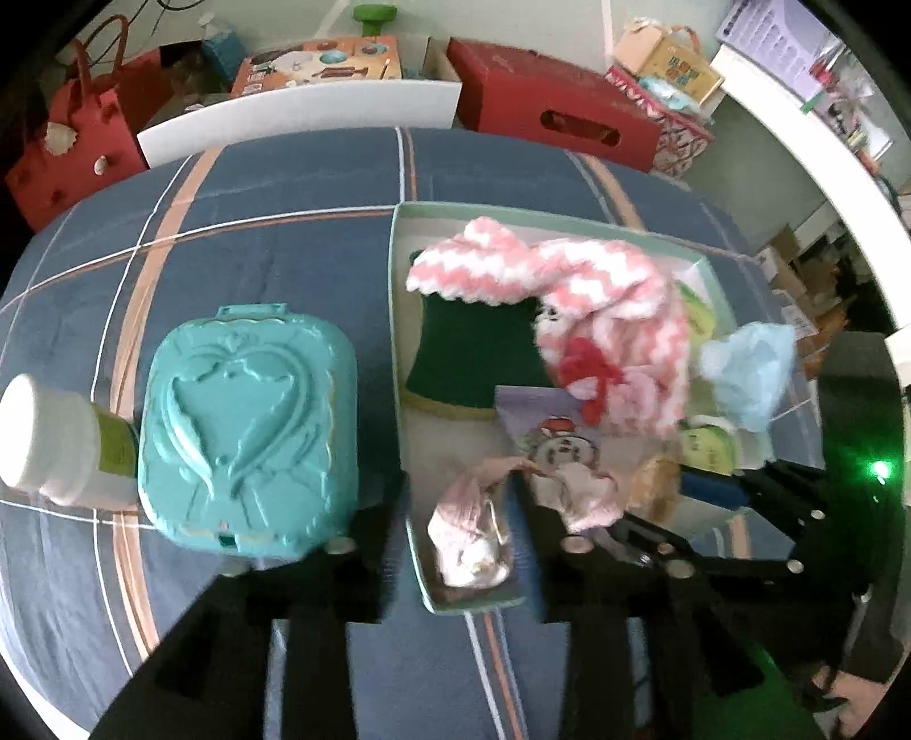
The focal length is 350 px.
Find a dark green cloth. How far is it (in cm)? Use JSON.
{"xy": [479, 353], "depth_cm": 17.1}
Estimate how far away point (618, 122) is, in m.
0.389
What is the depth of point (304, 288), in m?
0.204
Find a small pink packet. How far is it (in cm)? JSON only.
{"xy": [473, 530], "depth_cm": 12.5}
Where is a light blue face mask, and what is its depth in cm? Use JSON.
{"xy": [752, 370], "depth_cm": 17.0}
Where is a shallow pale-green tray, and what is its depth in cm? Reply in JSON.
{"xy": [399, 319], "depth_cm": 17.7}
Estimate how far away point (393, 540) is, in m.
0.092
